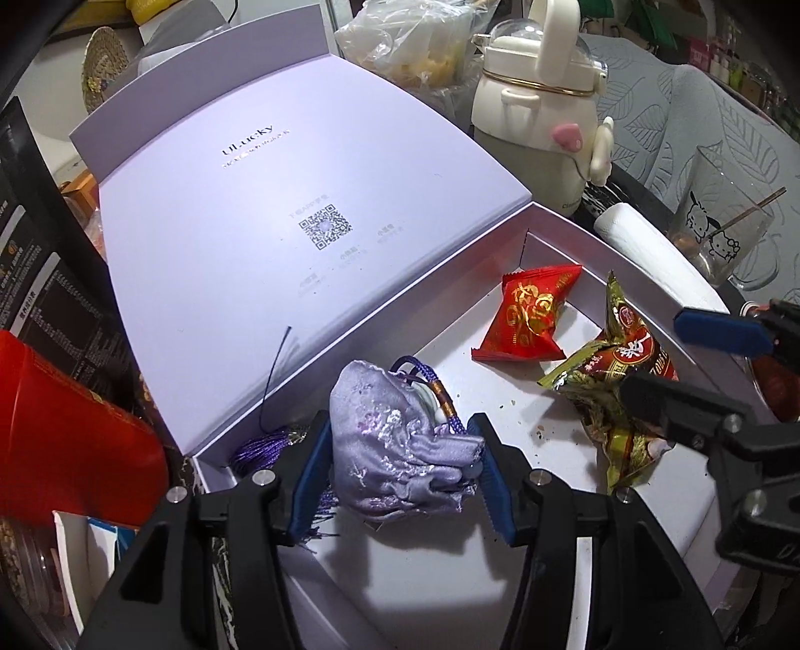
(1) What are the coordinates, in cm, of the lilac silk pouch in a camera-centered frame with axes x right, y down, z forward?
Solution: (-0.1, 3.2, 8.3)
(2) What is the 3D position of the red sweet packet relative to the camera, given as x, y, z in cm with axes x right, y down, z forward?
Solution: (6.5, -1.1, 14.0)
